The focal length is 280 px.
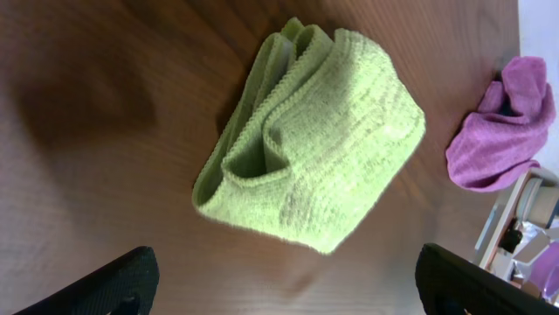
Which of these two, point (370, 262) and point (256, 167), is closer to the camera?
point (256, 167)

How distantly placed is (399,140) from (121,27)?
17.3 cm

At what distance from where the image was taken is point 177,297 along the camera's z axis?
17.8cm

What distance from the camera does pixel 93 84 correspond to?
0.116 m

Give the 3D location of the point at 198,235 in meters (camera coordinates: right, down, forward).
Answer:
(-0.051, 0.048, 0.174)

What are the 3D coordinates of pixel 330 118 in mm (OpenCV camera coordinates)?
(26, -21, 154)

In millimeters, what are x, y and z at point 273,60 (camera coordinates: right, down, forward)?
(-4, -51, 149)

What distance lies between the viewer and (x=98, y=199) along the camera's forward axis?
130 mm

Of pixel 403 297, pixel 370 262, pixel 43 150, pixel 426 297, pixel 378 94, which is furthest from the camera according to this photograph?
pixel 403 297

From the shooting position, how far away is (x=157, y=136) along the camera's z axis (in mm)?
139

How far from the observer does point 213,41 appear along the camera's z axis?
5.64 inches

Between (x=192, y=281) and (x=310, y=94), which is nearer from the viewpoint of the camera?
(x=310, y=94)

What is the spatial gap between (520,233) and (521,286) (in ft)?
1.929

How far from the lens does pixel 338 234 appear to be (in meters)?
0.212

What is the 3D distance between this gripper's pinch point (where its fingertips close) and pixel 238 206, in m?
0.055

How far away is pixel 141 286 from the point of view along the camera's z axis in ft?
0.285

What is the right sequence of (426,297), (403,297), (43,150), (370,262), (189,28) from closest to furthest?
(426,297) → (43,150) → (189,28) → (370,262) → (403,297)

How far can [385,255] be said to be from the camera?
0.389m

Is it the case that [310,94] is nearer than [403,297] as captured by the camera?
Yes

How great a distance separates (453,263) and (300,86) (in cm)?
10.1

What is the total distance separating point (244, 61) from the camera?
0.520ft

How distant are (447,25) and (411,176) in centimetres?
17.7

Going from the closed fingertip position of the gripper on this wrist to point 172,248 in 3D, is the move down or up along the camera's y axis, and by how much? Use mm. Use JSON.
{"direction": "down", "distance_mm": 19}

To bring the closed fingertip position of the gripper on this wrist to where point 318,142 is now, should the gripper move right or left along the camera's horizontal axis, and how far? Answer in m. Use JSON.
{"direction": "right", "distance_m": 0.021}

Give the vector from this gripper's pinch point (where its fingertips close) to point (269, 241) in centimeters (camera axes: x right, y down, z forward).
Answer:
(-0.9, 3.1, 12.5)

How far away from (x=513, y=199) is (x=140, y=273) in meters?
1.352
